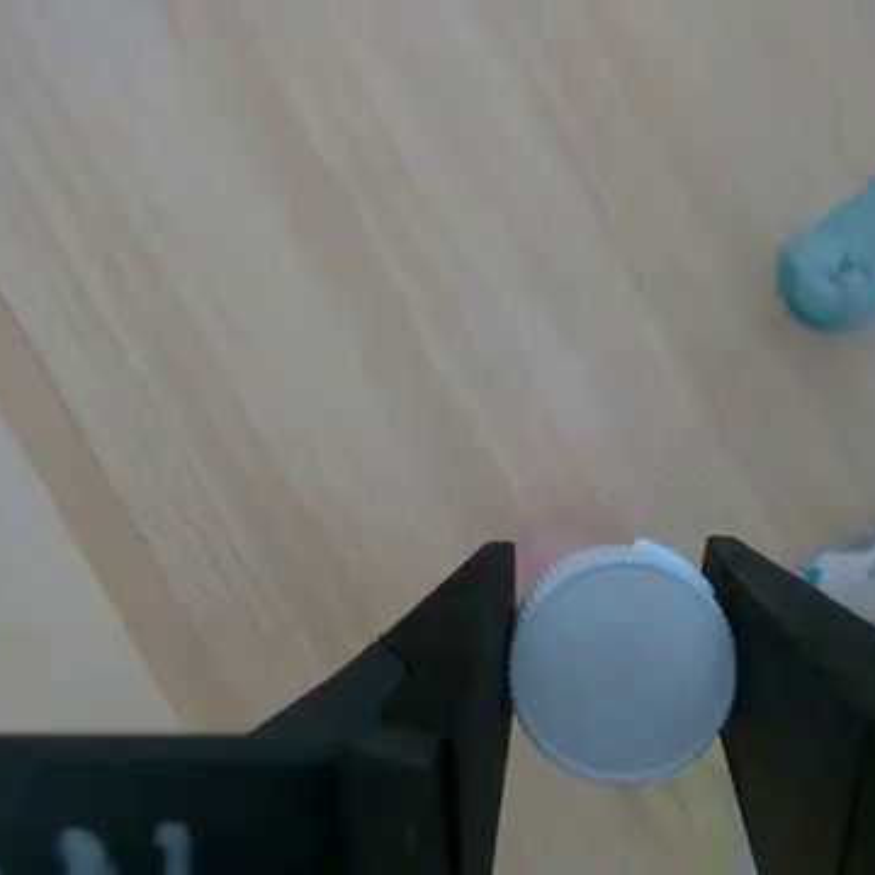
the white-capped bottle est. width ... 26 millimetres
distance from camera to the white-capped bottle ... 87 millimetres
